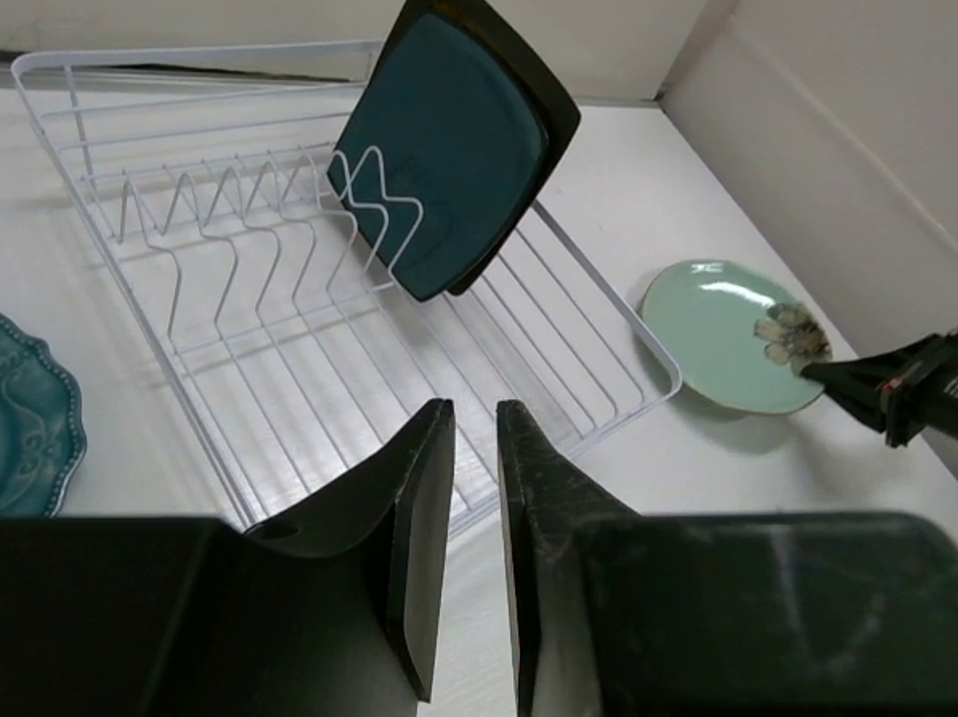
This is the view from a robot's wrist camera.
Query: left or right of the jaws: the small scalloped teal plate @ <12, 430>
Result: Left.
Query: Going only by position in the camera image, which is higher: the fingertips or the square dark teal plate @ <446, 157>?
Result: The square dark teal plate @ <446, 157>.
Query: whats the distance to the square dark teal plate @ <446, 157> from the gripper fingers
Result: 364 mm.
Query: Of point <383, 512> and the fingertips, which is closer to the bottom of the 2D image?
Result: Point <383, 512>.
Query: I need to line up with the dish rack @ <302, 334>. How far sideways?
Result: Left 144 mm.
